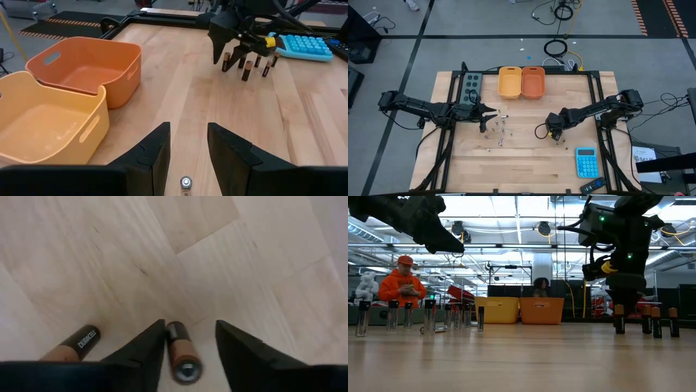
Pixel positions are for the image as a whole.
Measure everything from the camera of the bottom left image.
My fingers vs the upright copper-and-black cylindrical battery at column 181, row 354: how far apart, left to right? (in meters) Tell me briefly.
Answer: Roughly 0.008 m left.
Depth reading at the upright copper-and-black cylindrical battery at column 181, row 354? (in meters) Tell me briefly.
Answer: Maybe 0.078 m.
